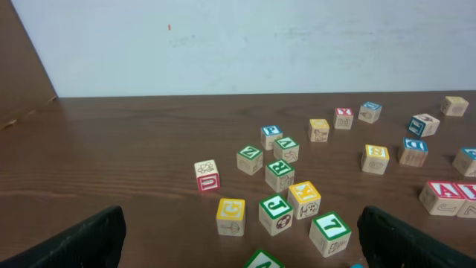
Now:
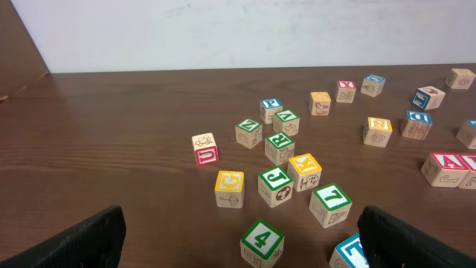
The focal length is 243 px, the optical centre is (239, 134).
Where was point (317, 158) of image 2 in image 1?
[317, 186]
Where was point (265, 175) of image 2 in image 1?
[265, 203]
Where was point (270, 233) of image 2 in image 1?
[270, 263]
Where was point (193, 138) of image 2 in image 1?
[196, 164]
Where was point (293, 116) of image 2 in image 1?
[293, 143]
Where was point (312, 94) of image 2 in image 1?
[311, 121]
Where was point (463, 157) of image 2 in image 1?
[459, 186]
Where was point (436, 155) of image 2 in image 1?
[432, 184]
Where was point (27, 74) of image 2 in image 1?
[36, 98]
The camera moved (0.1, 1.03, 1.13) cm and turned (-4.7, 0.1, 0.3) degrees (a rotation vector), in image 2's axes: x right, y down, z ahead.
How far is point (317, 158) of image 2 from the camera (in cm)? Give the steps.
Match in image 1: (317, 186)
Lens distortion: small
Corrected for the turn = (317, 186) rotated by (4.7, -0.1, -0.3) degrees = (316, 165)
Parallax in y = 165 - 158 = 7 px, too small to triangulate
Depth by eye ≈ 33.8 cm
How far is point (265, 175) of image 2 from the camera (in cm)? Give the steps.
Match in image 1: (265, 203)
Lens distortion: small
Corrected for the turn = (265, 203) rotated by (4.7, -0.1, -0.3) degrees = (264, 182)
Parallax in y = 182 - 175 = 7 px, too small to triangulate
Depth by eye ≈ 27.8 cm
